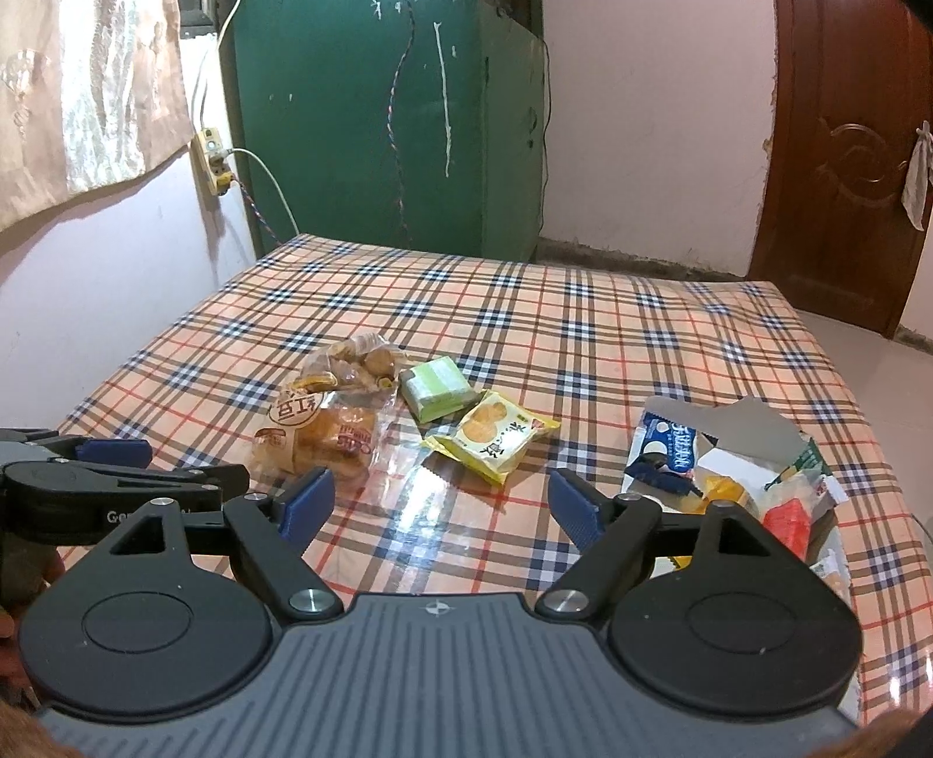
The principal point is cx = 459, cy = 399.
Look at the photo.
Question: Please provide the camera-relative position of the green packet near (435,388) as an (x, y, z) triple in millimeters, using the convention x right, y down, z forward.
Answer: (-4, 16, 346)

